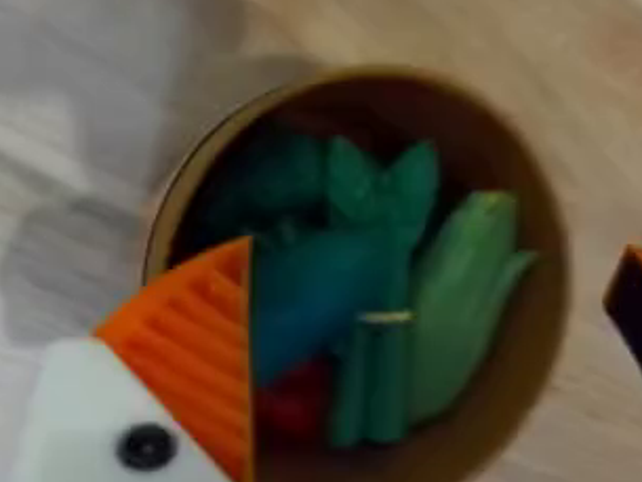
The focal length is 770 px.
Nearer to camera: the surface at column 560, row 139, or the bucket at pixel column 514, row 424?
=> the bucket at pixel column 514, row 424
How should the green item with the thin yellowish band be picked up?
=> Grip it gently around its narrow middle and lift it straight up so it doesn't catch on its neighbours.
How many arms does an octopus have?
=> An octopus has eight arms.
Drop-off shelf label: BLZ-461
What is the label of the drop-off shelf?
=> BLZ-461
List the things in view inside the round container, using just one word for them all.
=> Vegetables
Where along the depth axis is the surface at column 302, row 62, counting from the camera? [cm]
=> 33.3 cm
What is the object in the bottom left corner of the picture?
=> It looks like a finger of the gripper, white with a ribbed orange part and a black round fastener.
